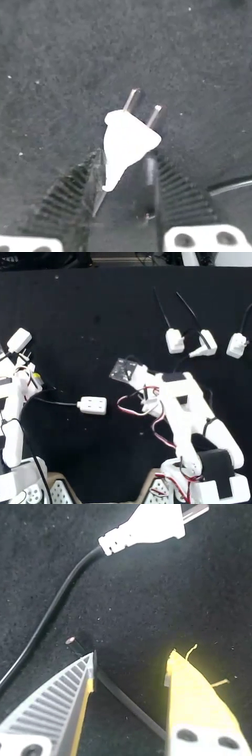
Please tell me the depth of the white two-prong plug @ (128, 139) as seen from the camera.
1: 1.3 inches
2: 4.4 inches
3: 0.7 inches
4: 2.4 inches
2

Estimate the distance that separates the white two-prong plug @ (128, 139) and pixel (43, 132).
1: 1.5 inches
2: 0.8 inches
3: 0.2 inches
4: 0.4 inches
1

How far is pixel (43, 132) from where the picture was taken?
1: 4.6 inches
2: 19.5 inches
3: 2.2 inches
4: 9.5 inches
1

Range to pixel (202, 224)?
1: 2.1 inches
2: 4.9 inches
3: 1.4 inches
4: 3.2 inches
4

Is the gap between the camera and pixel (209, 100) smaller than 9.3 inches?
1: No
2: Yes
2

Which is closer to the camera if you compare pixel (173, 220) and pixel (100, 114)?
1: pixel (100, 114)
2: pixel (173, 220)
2

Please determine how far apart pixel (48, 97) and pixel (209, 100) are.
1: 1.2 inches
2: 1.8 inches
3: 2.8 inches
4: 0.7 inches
3

